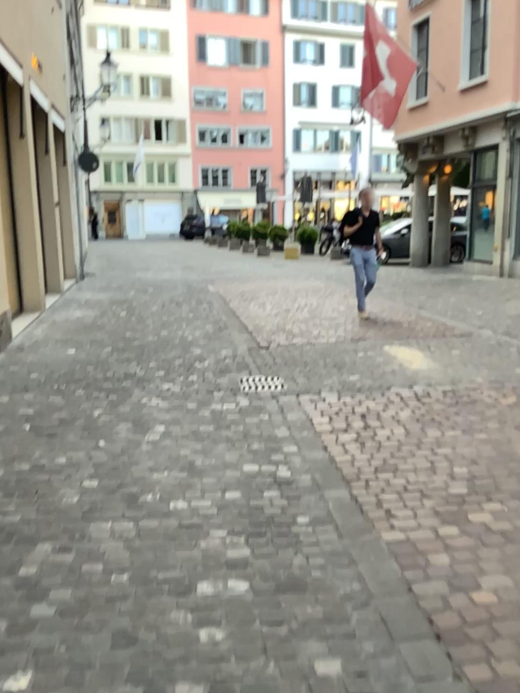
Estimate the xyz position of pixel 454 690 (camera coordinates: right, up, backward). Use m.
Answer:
(0.56, -0.99, -2.09)

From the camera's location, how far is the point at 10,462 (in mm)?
3900

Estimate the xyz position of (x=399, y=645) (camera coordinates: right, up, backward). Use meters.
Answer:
(0.44, -0.95, -2.31)

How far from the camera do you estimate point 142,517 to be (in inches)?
131

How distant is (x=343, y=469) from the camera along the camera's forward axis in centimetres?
393

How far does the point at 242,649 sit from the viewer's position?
2.29m

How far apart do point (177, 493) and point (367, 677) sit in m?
1.64

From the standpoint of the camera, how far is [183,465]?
3944 millimetres

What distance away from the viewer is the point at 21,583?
2705 millimetres

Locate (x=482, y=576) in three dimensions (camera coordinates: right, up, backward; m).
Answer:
(0.83, -0.86, -2.72)

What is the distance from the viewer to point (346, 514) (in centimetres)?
337

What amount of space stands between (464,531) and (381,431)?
1.34 m

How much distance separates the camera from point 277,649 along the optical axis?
229 cm

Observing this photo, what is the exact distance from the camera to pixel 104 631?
2.36 metres

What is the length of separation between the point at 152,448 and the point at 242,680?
2.14 meters
